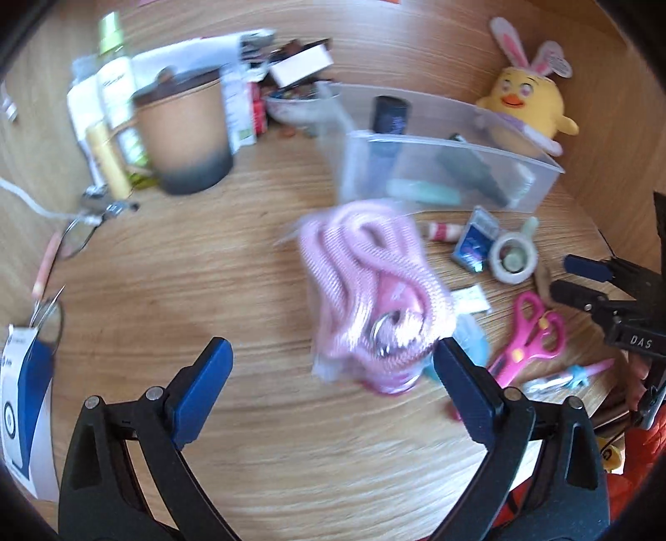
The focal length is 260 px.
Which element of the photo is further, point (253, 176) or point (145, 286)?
point (253, 176)

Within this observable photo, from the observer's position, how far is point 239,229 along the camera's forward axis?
19.4 centimetres

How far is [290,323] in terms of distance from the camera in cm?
14.9

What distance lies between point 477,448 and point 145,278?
0.255m

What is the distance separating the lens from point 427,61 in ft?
0.998

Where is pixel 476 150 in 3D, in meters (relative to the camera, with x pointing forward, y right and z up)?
(0.161, 0.111, 0.093)

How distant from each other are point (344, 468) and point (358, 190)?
0.179 metres

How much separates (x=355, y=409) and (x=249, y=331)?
0.248 ft

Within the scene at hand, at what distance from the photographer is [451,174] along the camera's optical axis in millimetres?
183

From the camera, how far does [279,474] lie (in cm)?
9.6

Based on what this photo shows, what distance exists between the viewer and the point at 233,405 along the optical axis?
11.7cm

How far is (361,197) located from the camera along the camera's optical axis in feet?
0.626

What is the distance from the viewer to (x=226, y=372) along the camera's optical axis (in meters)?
0.099

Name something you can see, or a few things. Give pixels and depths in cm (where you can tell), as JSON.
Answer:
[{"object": "clear plastic bin", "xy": [537, 183]}, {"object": "brown mug", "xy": [183, 133], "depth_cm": 16.7}, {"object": "bagged pink rope", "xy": [366, 287]}]

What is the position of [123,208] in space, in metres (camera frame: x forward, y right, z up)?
(0.202, -0.227, 0.066)

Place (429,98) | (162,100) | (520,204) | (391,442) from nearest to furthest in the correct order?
(391,442), (162,100), (520,204), (429,98)

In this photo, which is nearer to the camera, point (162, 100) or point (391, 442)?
point (391, 442)

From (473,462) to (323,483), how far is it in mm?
85
